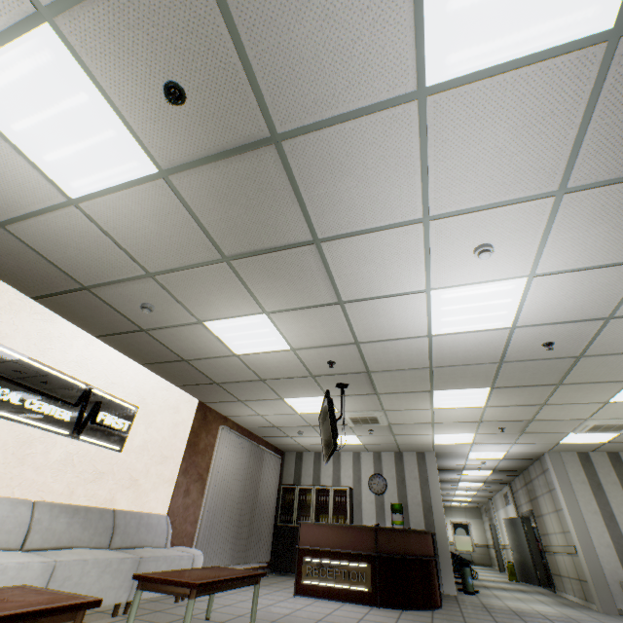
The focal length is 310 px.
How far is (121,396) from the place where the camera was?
17.2 ft

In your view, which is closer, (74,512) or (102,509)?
(74,512)

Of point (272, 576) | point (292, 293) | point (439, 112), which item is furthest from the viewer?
point (272, 576)

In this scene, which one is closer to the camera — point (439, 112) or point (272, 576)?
point (439, 112)

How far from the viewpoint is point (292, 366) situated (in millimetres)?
5316

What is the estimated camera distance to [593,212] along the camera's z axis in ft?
8.42

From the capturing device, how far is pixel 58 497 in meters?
4.18

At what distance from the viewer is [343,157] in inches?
91.6

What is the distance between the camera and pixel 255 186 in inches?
101

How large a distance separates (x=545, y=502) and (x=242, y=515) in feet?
29.4

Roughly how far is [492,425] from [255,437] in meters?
6.31

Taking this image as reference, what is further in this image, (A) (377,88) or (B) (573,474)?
(B) (573,474)

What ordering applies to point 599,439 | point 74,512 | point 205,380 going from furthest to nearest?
1. point 599,439
2. point 205,380
3. point 74,512

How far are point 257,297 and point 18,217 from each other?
244 cm

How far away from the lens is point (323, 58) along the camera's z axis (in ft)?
6.08

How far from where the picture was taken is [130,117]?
219cm

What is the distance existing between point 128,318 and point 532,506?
1359 cm

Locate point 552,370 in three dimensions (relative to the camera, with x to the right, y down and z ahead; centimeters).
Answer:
(373, 91, 483)

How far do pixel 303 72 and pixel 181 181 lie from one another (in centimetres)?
128

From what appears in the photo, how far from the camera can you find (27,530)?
11.8 ft

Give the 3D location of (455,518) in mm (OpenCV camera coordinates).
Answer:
(10407, 14993, 22578)

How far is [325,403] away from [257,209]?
354 cm

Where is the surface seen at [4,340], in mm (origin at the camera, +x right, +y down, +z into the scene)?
(-3782, 354, 3836)
